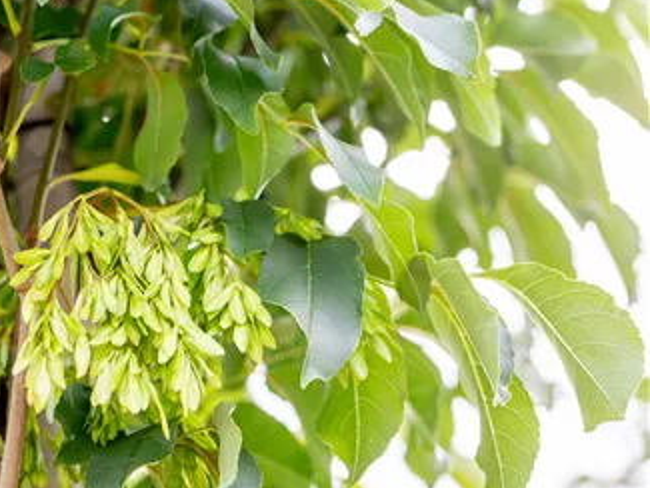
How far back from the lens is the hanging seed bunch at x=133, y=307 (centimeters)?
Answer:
96.9
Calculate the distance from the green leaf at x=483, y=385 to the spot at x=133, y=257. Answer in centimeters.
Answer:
25.0
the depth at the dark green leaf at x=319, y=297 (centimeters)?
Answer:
105.6
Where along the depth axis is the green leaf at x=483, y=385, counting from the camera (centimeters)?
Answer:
111.2
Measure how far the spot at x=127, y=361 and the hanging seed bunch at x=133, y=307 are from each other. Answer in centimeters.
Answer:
2.9
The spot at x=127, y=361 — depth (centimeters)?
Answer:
97.5
